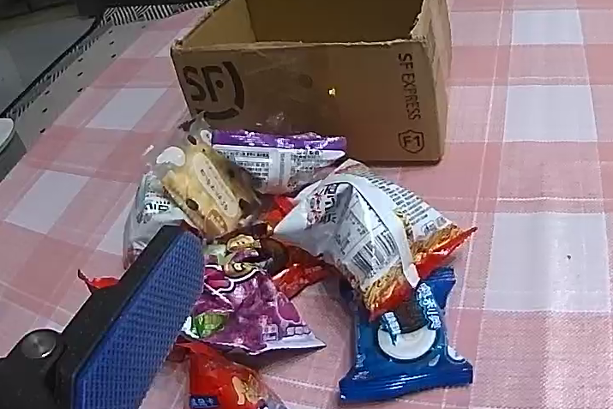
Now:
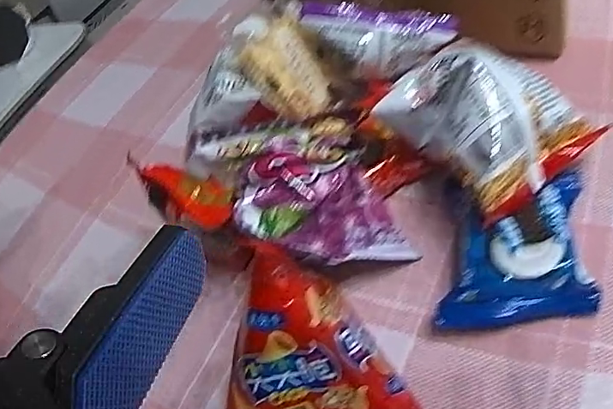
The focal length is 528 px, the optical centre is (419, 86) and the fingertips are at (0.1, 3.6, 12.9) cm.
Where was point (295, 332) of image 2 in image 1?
out of view
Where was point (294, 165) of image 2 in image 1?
[214, 278]
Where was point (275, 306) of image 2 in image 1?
[209, 391]
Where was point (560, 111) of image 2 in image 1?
[429, 221]
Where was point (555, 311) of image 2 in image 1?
[435, 384]
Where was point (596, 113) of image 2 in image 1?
[469, 214]
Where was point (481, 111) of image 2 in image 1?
[360, 229]
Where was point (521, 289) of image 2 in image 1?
[404, 368]
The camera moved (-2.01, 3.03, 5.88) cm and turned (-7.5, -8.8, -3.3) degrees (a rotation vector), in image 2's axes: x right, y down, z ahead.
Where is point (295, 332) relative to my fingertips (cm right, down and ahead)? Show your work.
Match in image 1: out of view, so can't triangulate
Depth: about 17.8 cm
Right of the camera: about -4.6 cm
Down from the camera: about 9.2 cm
Offset = (right, down, depth) - fingertips = (-4.6, 9.2, 17.8) - (0.1, 3.6, 12.9) = (-4.7, 5.6, 4.9) cm
Between the fingers? no
